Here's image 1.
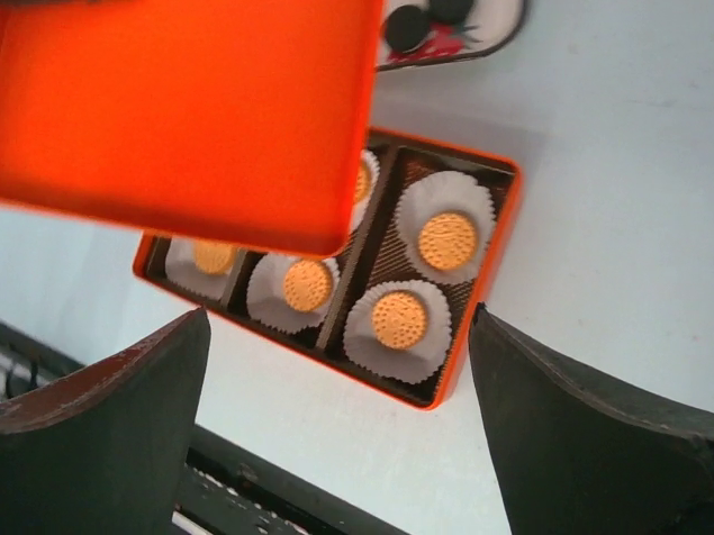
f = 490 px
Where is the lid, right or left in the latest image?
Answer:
Left.
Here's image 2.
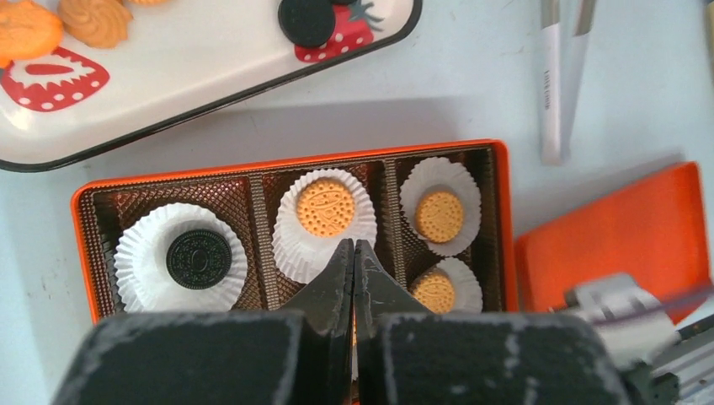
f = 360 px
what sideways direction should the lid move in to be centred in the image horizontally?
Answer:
Left.
